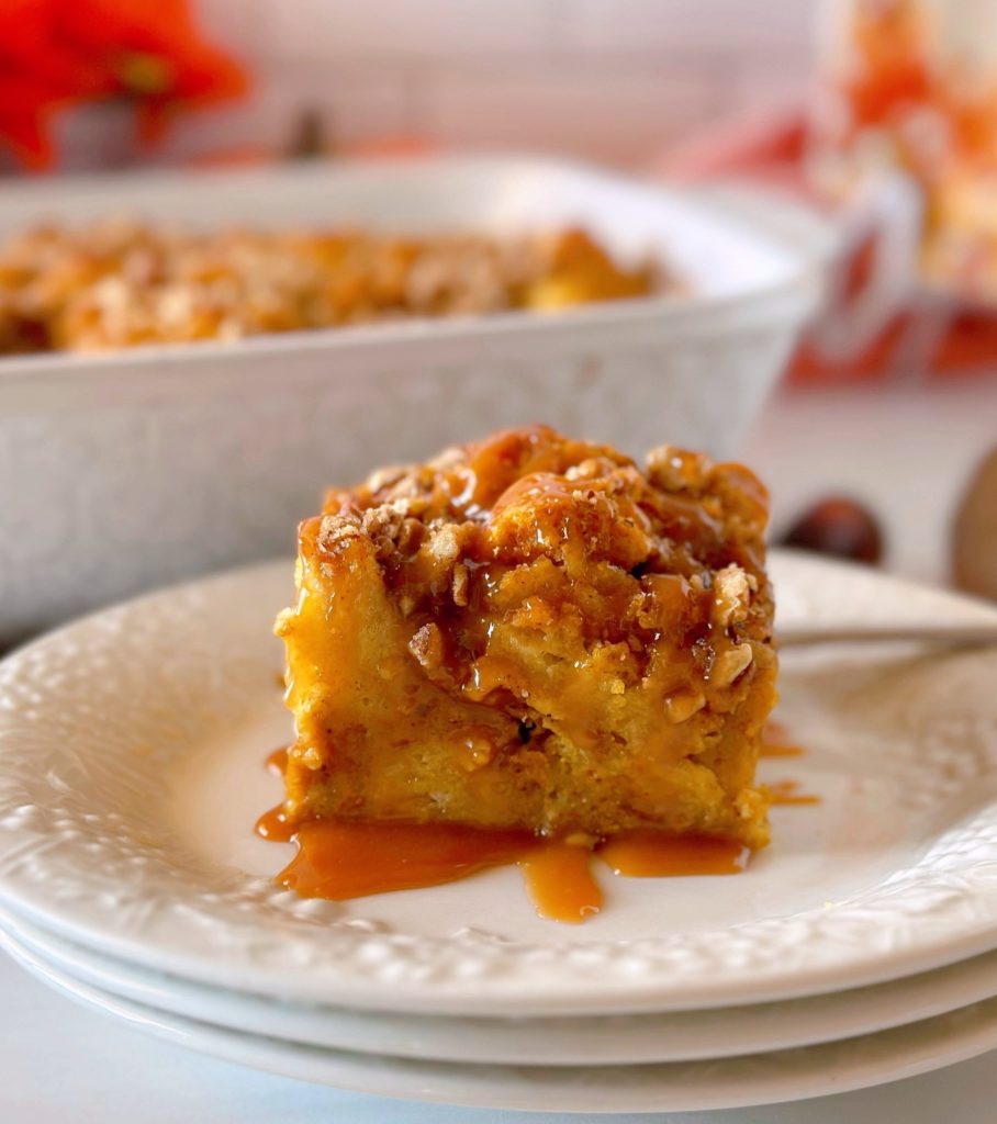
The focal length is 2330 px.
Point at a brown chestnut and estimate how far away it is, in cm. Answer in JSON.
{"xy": [838, 530], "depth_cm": 52.5}
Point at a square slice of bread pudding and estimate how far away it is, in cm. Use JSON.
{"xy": [534, 645], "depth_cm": 37.8}
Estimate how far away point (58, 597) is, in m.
0.476
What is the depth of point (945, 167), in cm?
71.0
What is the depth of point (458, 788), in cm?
38.7
